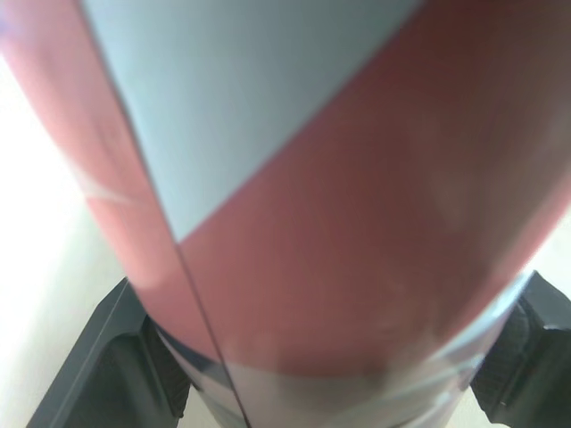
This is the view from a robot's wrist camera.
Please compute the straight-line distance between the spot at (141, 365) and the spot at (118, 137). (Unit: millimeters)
It's about 41 mm.
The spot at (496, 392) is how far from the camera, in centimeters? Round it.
About 7 cm from the camera.
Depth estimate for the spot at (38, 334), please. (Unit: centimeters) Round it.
Depth: 12 cm.
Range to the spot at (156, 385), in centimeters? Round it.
About 7 cm from the camera.
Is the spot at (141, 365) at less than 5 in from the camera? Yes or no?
Yes.
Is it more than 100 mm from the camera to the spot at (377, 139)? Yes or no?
No.
